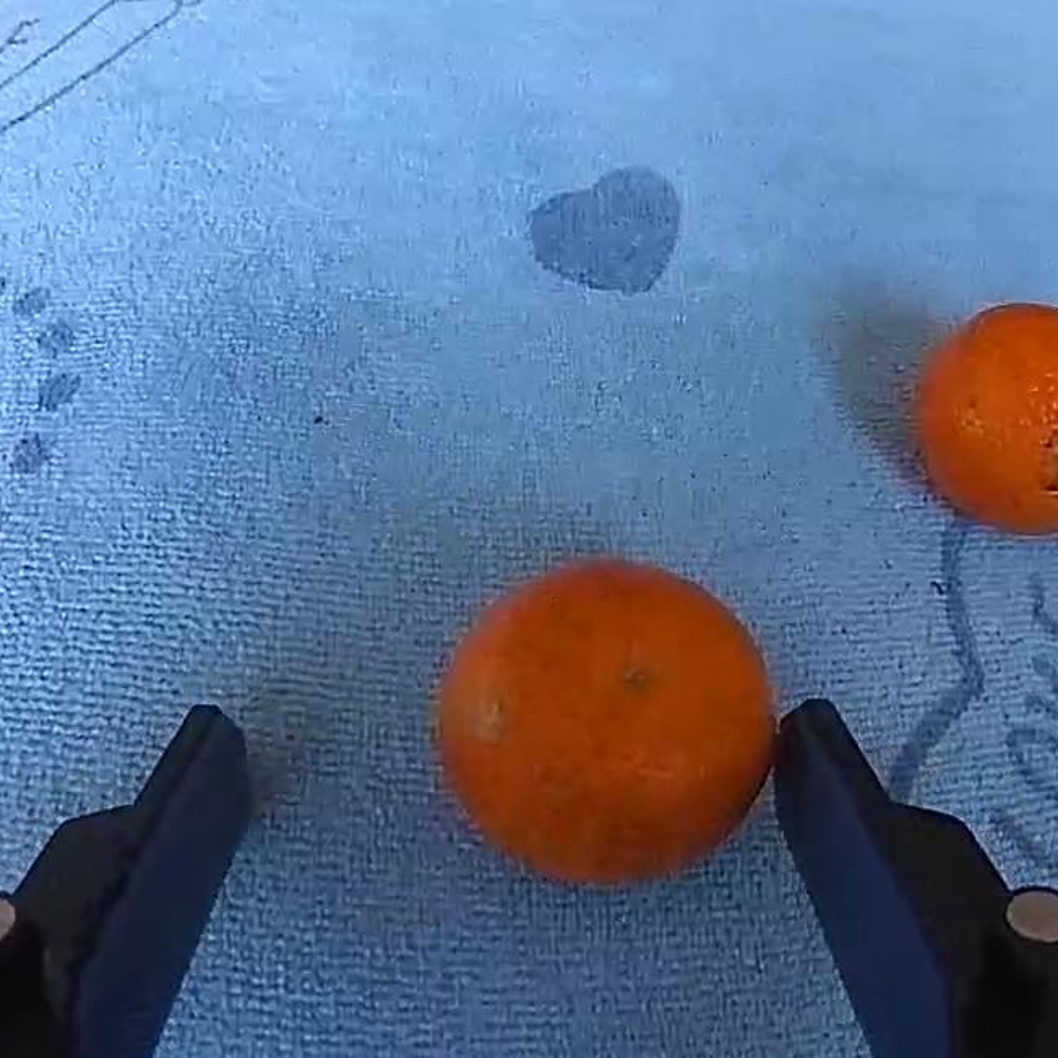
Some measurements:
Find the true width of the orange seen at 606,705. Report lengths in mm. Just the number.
38

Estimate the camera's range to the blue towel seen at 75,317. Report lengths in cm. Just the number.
17.0

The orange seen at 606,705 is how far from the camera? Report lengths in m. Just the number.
0.106

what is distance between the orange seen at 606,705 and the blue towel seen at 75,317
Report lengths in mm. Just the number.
123

